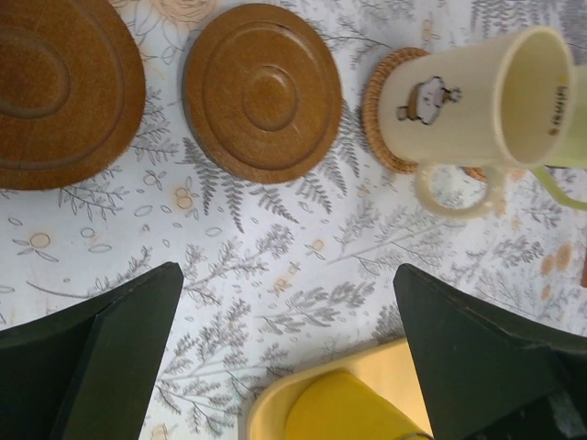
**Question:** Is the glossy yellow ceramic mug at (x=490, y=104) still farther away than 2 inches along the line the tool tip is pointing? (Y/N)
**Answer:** Y

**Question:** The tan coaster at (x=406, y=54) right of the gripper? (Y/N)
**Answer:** Y

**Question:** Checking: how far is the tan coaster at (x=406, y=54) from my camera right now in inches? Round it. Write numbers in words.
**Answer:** eleven inches

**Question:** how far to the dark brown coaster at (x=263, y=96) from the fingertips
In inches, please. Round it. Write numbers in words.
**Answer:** five inches

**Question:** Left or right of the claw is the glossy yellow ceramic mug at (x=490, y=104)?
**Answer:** right

